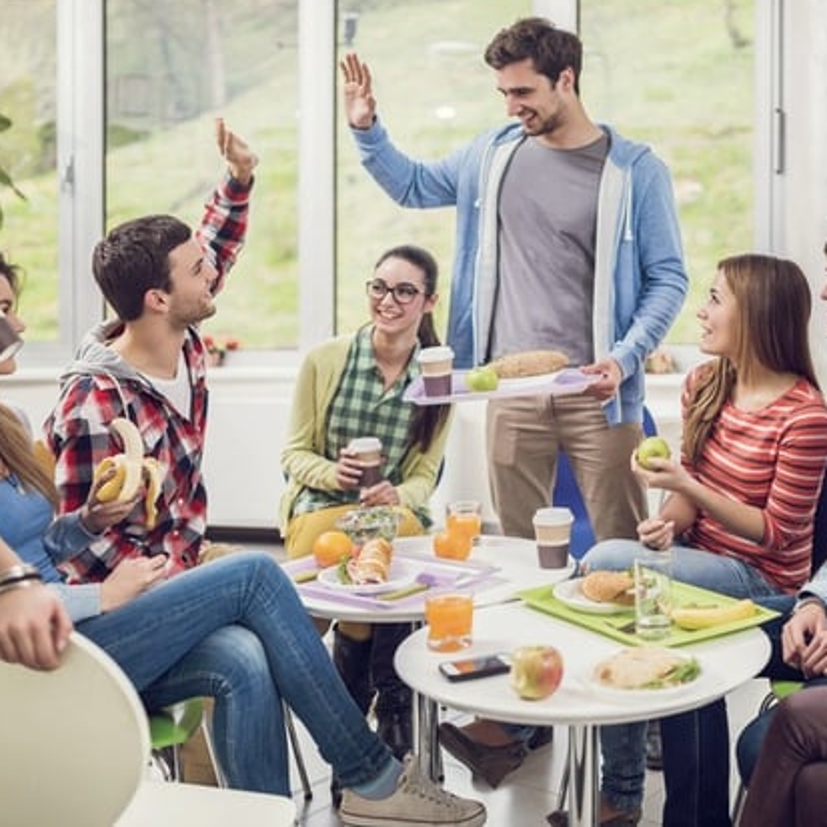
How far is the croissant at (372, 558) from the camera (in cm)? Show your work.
Opposite edges: (372, 538), (372, 584)
Physical size ≈ 8.7 cm
Apparent size = 584 - 538 = 46 px
Focal length ≈ 1360 px
Distance from the camera = focal length · physical size / apparent size = 1360 · 8.7 / 46 = 257.2 cm
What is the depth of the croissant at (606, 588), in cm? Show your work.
Opposite edges: (579, 587), (634, 588)
Physical size ≈ 9.2 cm
Apparent size = √((634 - 579)² + (588 - 587)²) = 55 px
Distance from the camera = focal length · physical size / apparent size = 1360 · 9.2 / 55 = 227.5 cm
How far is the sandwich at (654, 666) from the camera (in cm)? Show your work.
Opposite edges: (595, 668), (700, 668)
Physical size ≈ 15.0 cm
Apparent size = 700 - 595 = 105 px
Distance from the camera = focal length · physical size / apparent size = 1360 · 15.0 / 105 = 194.3 cm
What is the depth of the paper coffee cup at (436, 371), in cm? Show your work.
Opposite edges: (435, 346), (435, 398)
Physical size ≈ 11.5 cm
Apparent size = 398 - 346 = 52 px
Distance from the camera = focal length · physical size / apparent size = 1360 · 11.5 / 52 = 300.8 cm
